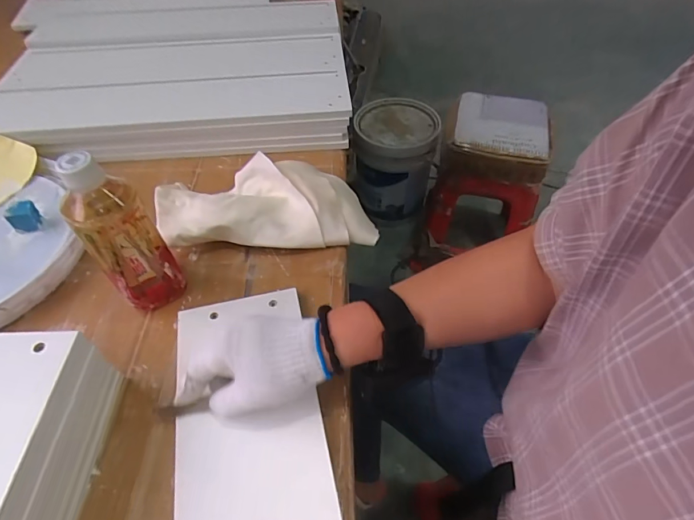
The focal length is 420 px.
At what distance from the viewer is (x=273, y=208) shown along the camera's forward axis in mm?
525

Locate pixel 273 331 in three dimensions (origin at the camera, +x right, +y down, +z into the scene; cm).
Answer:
(-6.1, 5.9, 34.8)

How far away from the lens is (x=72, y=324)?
1.567 ft

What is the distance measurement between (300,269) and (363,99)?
222.6 centimetres

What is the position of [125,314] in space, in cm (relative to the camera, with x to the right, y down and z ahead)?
(-25.6, 6.3, 48.7)

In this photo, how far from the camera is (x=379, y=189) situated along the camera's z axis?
1589 mm

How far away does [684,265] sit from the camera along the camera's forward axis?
19.8 cm

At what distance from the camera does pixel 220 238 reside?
520mm

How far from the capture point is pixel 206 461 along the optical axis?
361 millimetres

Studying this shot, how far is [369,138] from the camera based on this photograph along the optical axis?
1505mm

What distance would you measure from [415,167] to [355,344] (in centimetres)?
124.8

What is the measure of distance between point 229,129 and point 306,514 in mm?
512

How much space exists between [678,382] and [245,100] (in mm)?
741

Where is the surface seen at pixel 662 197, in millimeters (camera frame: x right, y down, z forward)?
(168, -33, 224)

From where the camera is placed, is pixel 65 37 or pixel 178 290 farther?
pixel 65 37

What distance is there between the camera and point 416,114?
62.22 inches

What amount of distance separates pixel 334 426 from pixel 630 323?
0.865 feet

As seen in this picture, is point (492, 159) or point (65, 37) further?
point (492, 159)

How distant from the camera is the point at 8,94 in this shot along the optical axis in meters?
0.681

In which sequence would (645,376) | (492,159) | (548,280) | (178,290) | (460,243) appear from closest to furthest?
(645,376) < (548,280) < (178,290) < (492,159) < (460,243)

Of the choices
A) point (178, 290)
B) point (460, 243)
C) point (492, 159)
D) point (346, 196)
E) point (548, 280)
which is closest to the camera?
point (548, 280)

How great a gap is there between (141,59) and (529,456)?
86.0 cm
